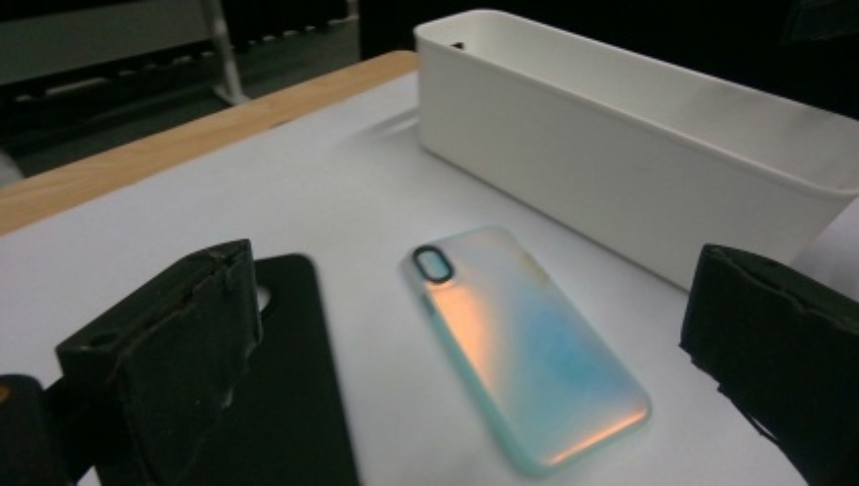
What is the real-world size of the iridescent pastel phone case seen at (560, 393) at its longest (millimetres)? 149 mm.
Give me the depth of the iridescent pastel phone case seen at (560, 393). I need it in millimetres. 217 mm.
